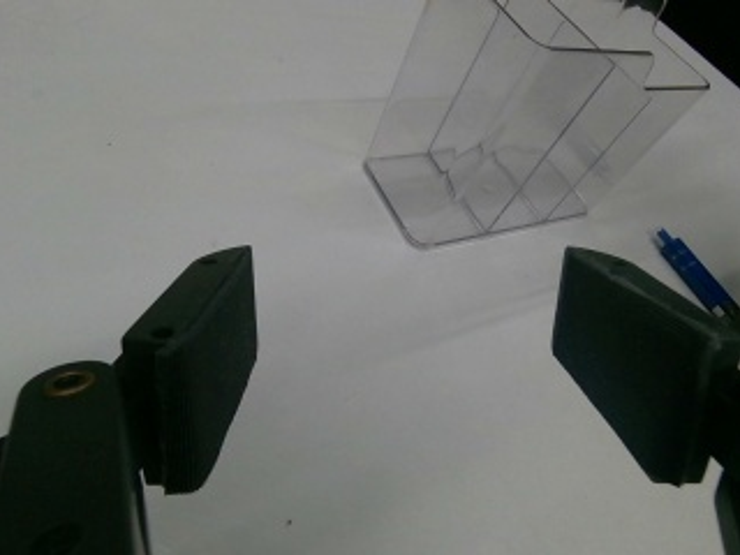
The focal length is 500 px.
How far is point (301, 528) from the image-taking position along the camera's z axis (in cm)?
14.9

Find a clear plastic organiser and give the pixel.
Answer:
[533,128]

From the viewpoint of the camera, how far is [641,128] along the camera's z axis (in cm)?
22.4

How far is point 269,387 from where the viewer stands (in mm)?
171

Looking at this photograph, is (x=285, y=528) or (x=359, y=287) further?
(x=359, y=287)

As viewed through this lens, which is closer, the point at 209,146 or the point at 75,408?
the point at 75,408

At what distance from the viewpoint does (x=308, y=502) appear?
153 millimetres

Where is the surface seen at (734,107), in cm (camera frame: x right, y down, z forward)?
(34.1, -15.9, 46.3)

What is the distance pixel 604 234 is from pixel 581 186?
48 millimetres

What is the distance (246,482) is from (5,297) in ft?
0.323

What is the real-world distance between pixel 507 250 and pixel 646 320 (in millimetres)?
171

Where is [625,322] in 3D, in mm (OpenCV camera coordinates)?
(44, 8, 85)

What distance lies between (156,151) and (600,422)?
0.220 metres

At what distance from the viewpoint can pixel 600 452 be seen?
196mm

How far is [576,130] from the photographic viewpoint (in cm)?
19.9

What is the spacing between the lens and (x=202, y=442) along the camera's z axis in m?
0.076

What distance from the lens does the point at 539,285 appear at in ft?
0.791
